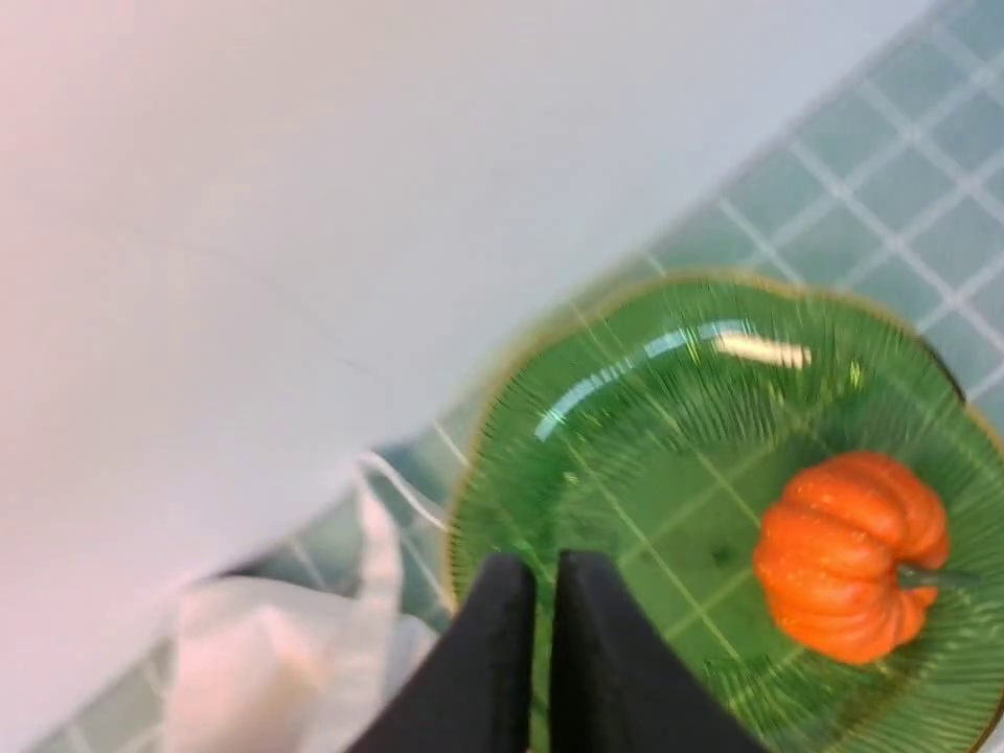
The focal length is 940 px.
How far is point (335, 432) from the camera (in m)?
0.45
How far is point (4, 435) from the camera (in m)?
0.31
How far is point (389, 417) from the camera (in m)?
0.47
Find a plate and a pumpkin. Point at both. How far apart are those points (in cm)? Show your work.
Plate: pixel (730, 378), depth: about 47.6 cm
Pumpkin: pixel (856, 545), depth: about 37.9 cm
Difference across the image: about 7.4 cm
Depth difference = 47.6 - 37.9 = 9.7 cm
Distance = sqrt(difference across the image^2 + depth difference^2) = sqrt(7.4^2 + 9.7^2) = 12.2 cm
